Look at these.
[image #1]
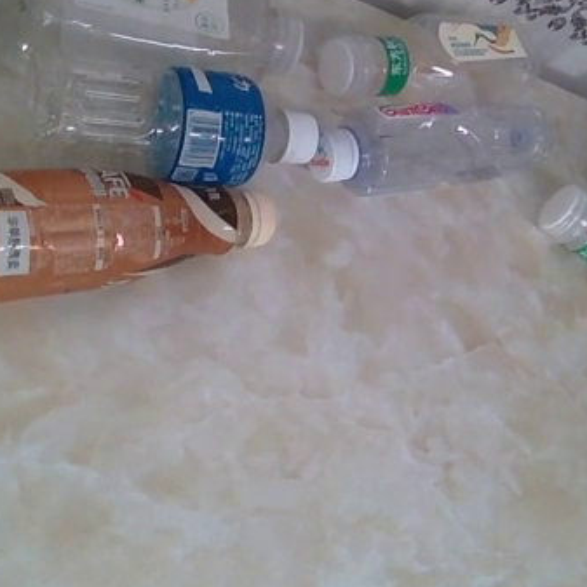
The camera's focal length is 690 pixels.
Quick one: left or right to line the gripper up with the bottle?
Right
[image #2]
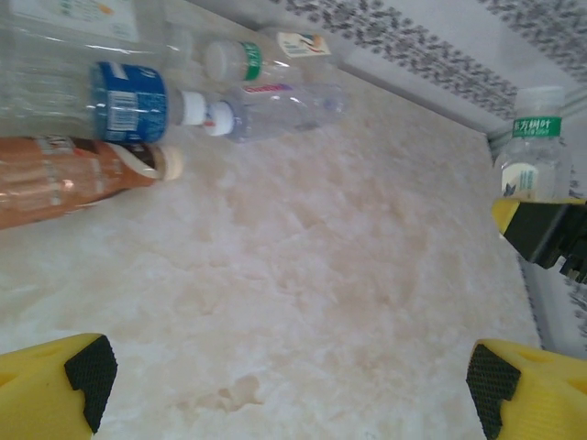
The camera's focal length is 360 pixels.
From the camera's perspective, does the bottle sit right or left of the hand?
Left
